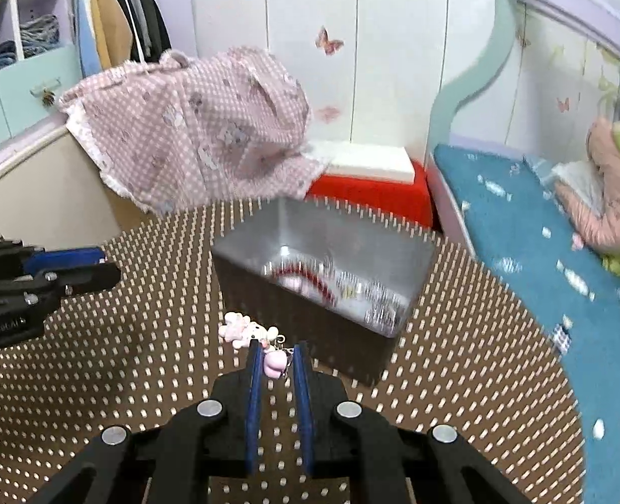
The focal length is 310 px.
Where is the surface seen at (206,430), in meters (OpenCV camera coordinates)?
(-0.024, 0.043, 0.063)

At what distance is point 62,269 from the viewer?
13.2 centimetres

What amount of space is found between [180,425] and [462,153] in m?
1.514

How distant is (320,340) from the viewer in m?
0.200

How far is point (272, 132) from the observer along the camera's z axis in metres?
1.049

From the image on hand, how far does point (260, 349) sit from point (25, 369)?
26.2 centimetres

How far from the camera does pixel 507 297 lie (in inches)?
10.54

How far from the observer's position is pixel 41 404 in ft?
0.527

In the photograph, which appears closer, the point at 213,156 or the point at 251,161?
the point at 213,156

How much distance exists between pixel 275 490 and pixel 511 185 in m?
1.359

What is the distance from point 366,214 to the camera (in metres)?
0.372

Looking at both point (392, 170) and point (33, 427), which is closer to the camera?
point (33, 427)

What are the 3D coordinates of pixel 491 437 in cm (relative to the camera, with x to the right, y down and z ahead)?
(13.5, 12.7, 16.5)

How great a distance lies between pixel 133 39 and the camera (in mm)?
870

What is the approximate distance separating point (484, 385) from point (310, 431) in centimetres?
19.8

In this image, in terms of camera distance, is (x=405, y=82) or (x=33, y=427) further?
(x=405, y=82)

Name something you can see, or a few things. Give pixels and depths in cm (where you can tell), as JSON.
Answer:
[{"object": "red block", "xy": [372, 191], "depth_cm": 121.6}, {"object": "pink checked fabric", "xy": [196, 130], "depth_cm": 73.8}, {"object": "bin", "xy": [397, 256], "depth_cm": 24.3}, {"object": "blue bed", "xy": [579, 273]}]

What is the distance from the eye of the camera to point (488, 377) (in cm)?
20.3
